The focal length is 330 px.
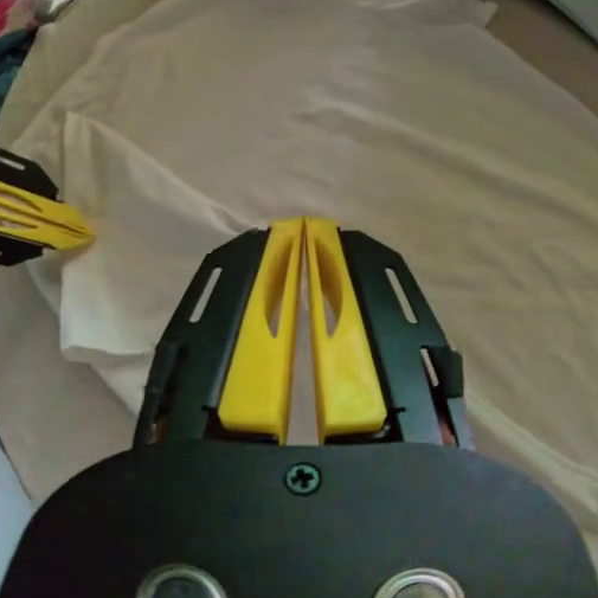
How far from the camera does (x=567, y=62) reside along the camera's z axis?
24.9cm

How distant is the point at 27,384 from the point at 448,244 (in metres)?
0.445

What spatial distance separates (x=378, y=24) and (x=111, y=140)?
33.0cm

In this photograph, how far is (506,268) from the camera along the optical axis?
0.249m

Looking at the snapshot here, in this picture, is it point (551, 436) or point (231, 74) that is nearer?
point (551, 436)

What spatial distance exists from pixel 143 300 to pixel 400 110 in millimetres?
296

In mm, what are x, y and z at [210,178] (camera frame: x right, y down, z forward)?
(-82, -108, 282)

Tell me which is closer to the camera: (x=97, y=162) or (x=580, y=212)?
(x=580, y=212)

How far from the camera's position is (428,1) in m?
0.273

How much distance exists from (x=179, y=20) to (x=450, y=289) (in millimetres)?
447

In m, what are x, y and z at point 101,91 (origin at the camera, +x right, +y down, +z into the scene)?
(-0.247, -0.240, 0.307)

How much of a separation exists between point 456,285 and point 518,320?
6.4 cm

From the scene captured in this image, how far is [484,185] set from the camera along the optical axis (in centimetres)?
25.5

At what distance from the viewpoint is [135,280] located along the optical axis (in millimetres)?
282

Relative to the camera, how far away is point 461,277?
253 millimetres

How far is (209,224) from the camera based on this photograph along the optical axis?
10.96 inches

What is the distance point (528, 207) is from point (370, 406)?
0.924 feet

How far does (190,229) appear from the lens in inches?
11.03

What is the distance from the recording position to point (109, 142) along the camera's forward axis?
29.8 cm

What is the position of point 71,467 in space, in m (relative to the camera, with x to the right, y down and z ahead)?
(-0.229, 0.186, 0.278)
